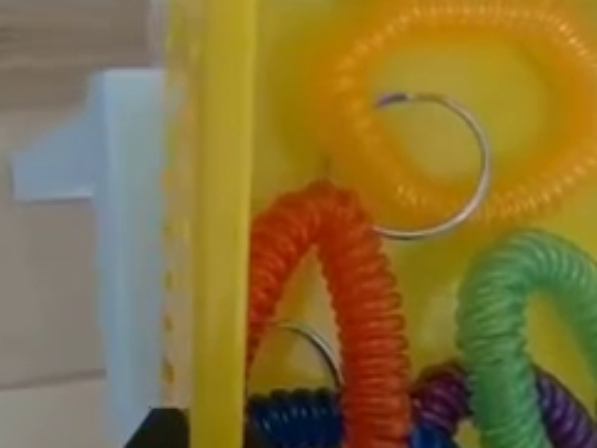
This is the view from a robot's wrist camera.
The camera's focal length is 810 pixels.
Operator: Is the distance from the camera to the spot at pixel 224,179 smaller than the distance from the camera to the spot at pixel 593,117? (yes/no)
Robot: yes
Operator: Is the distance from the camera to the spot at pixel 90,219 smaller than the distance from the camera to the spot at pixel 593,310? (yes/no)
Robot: no
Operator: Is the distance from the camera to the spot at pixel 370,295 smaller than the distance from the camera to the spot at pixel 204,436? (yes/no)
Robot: no
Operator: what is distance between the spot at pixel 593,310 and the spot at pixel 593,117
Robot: 4.2 centimeters
